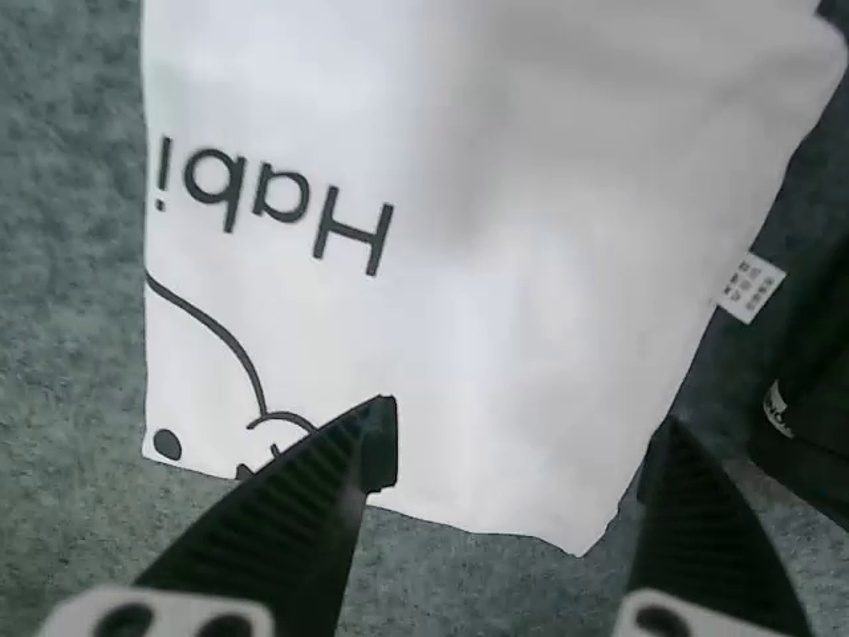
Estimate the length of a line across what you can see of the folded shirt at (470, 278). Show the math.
Real size ≈ 16.8 cm
Opposite edges: (150, 278), (728, 278)
Size in pixels = 728 − 150 = 578 px
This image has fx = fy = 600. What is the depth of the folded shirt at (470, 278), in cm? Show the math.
Depth = focal length × real size / size in pixels = 600 × 16.8 / 578 = 17.4 cm
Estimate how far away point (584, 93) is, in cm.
15.0
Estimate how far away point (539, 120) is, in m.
0.153
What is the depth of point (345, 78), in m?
0.150
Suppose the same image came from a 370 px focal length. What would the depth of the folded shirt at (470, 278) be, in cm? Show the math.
Depth = focal length × real size / size in pixels = 370 × 16.8 / 578 = 10.8 cm
